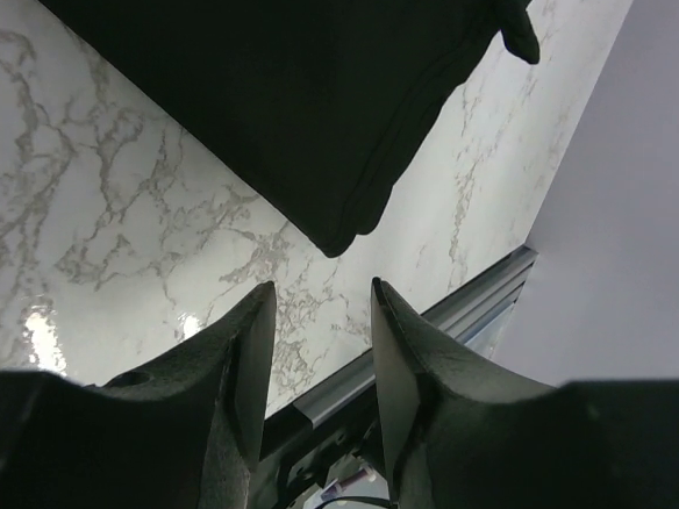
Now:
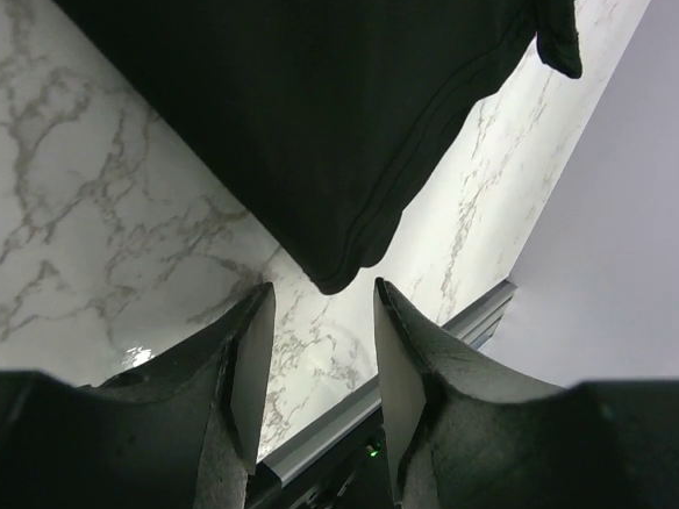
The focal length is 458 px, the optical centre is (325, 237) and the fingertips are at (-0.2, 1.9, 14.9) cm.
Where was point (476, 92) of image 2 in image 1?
[448, 83]
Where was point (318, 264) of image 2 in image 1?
[319, 234]
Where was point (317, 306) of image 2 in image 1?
[327, 269]
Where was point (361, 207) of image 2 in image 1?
[353, 185]
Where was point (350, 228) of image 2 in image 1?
[345, 202]
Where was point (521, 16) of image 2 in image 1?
[480, 17]
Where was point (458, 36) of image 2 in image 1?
[423, 41]
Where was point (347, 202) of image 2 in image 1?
[340, 181]
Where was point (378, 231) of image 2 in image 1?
[371, 204]
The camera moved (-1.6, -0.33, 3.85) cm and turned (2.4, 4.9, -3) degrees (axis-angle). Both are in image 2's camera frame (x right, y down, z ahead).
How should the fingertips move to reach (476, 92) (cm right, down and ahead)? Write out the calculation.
In image 1: (448, 83)
Lens distortion: small
Corrected for the turn = (448, 83) rotated by (-2.4, -4.9, 3) degrees = (413, 112)
Parallax in x = 413 - 476 = -63 px
Pixels from centre = 413 - 325 = 88 px
Depth = (focal length * move right - pixels from centre * move ahead) / parallax = (458 * (-1.6) - 88 * 3.85) / (-63) = (-732.8 - 338.8) / (-63) = -1071.6 / (-63) = 17.0 cm
Right of the camera = (x - centre x) * depth / focal length = (476 - 325) * 17.0 / 458 = 5.6 cm
Down from the camera = (y - centre y) * depth / focal length = (92 - 237) * 17.0 / 458 = -5.4 cm
From the fingertips = (right, down, depth) - fingertips = (5.6, -5.4, 17.0) - (-0.2, 1.9, 14.9) = (5.8, -7.3, 2.1) cm
Between the fingers? no
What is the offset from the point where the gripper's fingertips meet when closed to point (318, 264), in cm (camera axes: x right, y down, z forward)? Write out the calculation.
In image 1: (319, 234)
Lens distortion: small
Corrected for the turn = (319, 234) rotated by (-2.4, -4.9, 3) degrees = (279, 252)
Parallax in x = 279 - 318 = -39 px
Pixels from centre = 279 - 325 = -46 px
Depth = (focal length * move right - pixels from centre * move ahead) / parallax = (458 * (-1.6) - (-46) * 3.85) / (-39) = (-732.8 - (-177.1)) / (-39) = -555.7 / (-39) = 14.2 cm
Right of the camera = (x - centre x) * depth / focal length = (318 - 325) * 14.2 / 458 = -0.2 cm
Down from the camera = (y - centre y) * depth / focal length = (264 - 237) * 14.2 / 458 = 0.8 cm
From the fingertips = (right, down, depth) - fingertips = (-0.2, 0.8, 14.2) - (-0.2, 1.9, 14.9) = (0.0, -1.1, -0.7) cm
Between the fingers? maybe
